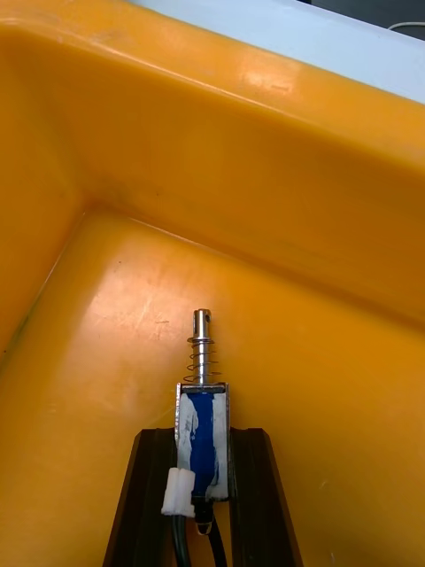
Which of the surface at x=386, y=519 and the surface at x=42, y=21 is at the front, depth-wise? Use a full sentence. Of the surface at x=42, y=21 and the surface at x=386, y=519, the one nearer the lens is the surface at x=42, y=21.
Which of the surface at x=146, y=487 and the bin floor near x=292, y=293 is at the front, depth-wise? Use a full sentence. Of the bin floor near x=292, y=293 and the surface at x=146, y=487, the one nearer the lens is the surface at x=146, y=487.
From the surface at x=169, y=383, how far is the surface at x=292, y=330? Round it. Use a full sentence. As the crow flies, the surface at x=169, y=383 to the surface at x=292, y=330 is 5 cm.
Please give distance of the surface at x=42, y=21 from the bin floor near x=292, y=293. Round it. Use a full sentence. The distance of the surface at x=42, y=21 from the bin floor near x=292, y=293 is about 10 cm.
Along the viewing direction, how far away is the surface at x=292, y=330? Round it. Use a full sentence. Seen from the camera, the surface at x=292, y=330 lies at a depth of 12 cm.
